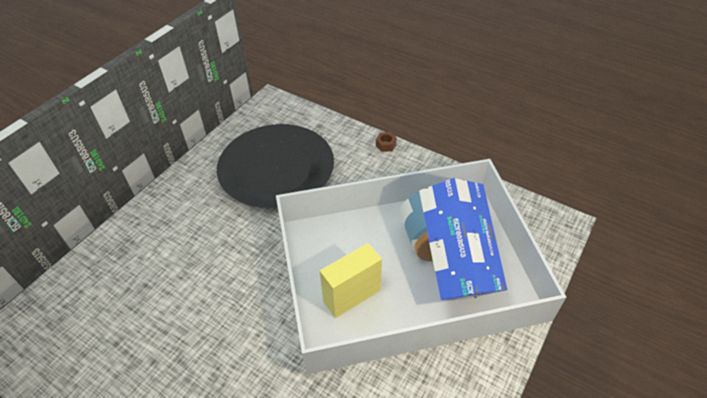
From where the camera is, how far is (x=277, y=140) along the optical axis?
1118mm

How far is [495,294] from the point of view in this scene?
34.50 inches

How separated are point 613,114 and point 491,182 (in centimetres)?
138.1

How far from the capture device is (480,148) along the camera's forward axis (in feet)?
6.473

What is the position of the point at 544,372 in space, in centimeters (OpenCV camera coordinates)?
(51.0, 46.3, 141.1)

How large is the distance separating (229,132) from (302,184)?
9.20 inches

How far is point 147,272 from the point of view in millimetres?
918

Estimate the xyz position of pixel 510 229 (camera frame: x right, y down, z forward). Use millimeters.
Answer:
(278, 54, 936)

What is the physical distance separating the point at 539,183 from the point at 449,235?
1.194 metres

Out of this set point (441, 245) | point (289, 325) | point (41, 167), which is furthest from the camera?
point (41, 167)

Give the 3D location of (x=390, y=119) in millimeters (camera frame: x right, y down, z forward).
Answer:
(148, -313, 2084)

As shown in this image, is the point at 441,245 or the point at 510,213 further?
the point at 510,213

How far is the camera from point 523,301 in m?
0.868

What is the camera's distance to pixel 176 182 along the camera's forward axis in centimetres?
105.4

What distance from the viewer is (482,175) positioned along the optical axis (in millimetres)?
1007

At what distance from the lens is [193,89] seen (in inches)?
45.21

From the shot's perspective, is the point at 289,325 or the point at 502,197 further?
the point at 502,197

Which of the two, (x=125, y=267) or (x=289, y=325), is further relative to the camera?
(x=125, y=267)

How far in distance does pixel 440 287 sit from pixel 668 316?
1.085 meters

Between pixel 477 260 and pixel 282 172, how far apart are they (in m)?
0.463

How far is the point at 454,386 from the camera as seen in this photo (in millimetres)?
780

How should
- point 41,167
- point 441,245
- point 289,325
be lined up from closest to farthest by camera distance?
point 441,245
point 289,325
point 41,167

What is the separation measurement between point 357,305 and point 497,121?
141.1 centimetres
